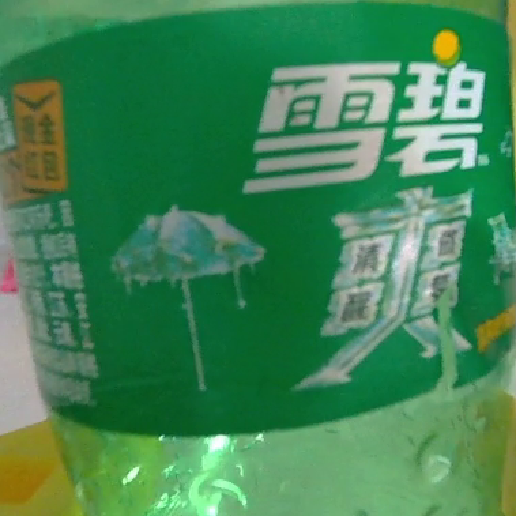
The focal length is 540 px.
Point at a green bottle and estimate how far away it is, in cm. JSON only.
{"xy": [248, 97], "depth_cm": 5.1}
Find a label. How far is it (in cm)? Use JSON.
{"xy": [260, 199], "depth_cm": 5.3}
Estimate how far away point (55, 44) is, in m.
0.05
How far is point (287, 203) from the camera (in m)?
0.05
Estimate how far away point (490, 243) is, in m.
0.07
